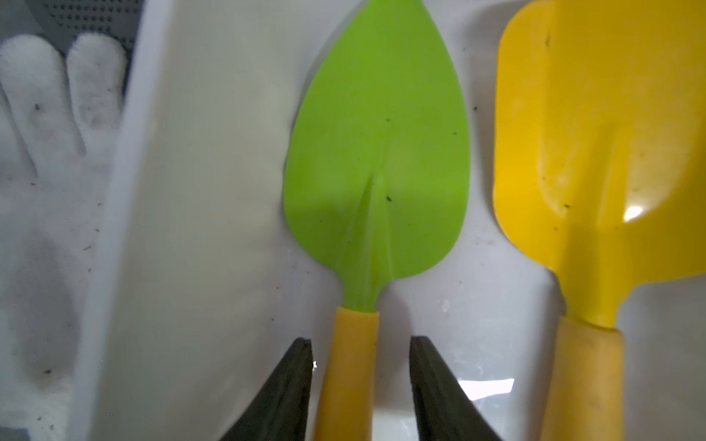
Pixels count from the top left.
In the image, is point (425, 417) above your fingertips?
no
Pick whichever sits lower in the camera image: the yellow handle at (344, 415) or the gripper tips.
the yellow handle at (344, 415)
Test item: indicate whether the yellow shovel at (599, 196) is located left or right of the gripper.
right
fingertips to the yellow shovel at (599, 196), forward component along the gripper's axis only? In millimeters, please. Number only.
16
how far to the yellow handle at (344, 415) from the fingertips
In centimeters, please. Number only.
1.9
